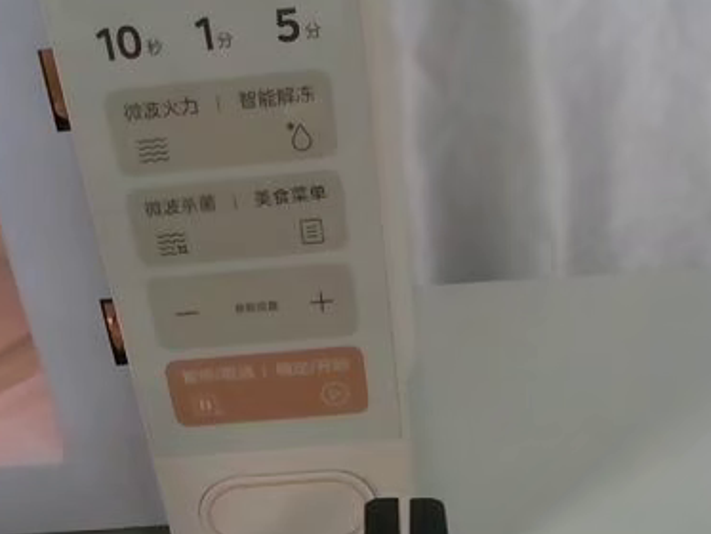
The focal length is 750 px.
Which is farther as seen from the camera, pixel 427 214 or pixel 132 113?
pixel 427 214

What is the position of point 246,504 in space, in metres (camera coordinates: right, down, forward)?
(-0.035, 0.076, 0.241)

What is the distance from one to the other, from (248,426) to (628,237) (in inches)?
15.76

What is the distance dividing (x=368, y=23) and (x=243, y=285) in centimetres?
7.8

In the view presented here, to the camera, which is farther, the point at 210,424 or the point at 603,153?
the point at 603,153

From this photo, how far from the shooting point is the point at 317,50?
0.611 feet

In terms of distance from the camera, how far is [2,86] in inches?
7.56

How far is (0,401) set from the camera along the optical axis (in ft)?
1.020

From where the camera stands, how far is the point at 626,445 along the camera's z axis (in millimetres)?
322

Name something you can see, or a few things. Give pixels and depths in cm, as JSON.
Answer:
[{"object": "wide cream pill-shaped button", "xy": [290, 513], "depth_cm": 24.2}]

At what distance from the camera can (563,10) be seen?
48.8cm

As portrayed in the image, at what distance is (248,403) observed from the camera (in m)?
0.226

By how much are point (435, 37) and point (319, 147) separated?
332 mm

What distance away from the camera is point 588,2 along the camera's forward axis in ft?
1.592

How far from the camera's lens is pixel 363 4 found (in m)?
0.183

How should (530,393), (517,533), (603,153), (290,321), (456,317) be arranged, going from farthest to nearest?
(603,153)
(456,317)
(530,393)
(517,533)
(290,321)

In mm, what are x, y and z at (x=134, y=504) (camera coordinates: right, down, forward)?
(-79, 85, 269)
